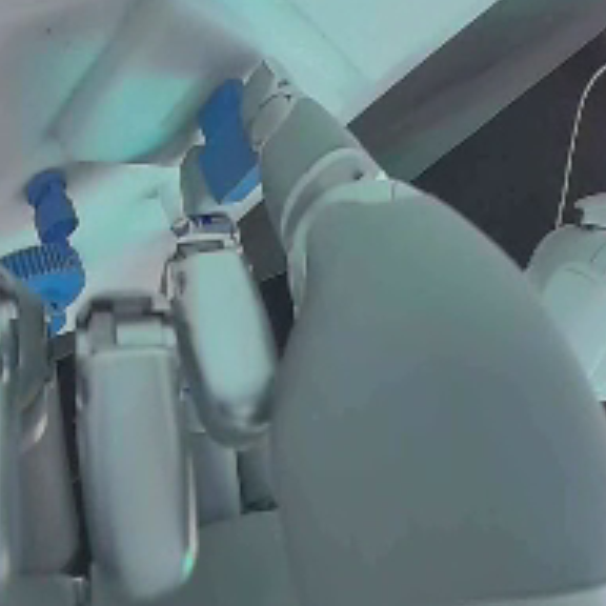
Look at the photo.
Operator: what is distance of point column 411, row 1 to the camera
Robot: Depth: 14.0 cm.
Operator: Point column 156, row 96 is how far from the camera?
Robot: Close to 11.0 cm.
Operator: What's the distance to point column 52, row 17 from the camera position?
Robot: I'd estimate 7.2 cm.
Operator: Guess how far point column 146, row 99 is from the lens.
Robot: The camera is 10.8 cm from point column 146, row 99.
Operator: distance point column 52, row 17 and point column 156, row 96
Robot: Approximately 4.0 cm.
